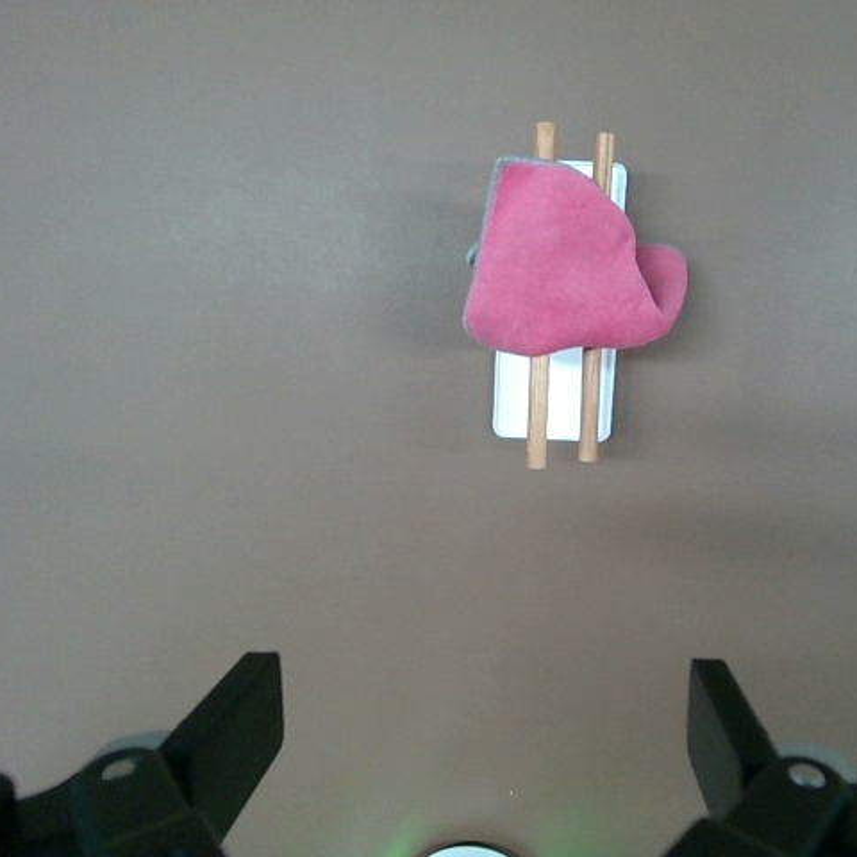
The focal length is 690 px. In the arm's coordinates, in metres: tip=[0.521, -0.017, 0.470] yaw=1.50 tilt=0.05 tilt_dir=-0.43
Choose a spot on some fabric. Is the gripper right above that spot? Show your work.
Fabric: pixel (563, 275)
Where the gripper would land: (525, 456)
Error right in the picture ≈ 0.029 m
Error up in the picture ≈ 0.128 m
Picture right, in the arm's axes = (cos(yaw), sin(yaw)) = (cos(1.50), sin(1.50)) = (0.071, 0.997)
Picture up, in the arm's axes = (-sin(yaw), cos(yaw)) = (-0.997, 0.071)
Move = error right × picture right + error up × picture up = 0.029 × (0.071, 0.997) + 0.128 × (-0.997, 0.071) = (-0.126, 0.038) m
Goal = tip + move = (0.521, -0.017) + (-0.126, 0.038) = (0.395, 0.021) m
Length of the move = √((-0.126)² + 0.038²) = 0.132 m
Lined up (within 0.02 m)? 0.132 ≥ 0.02, so no
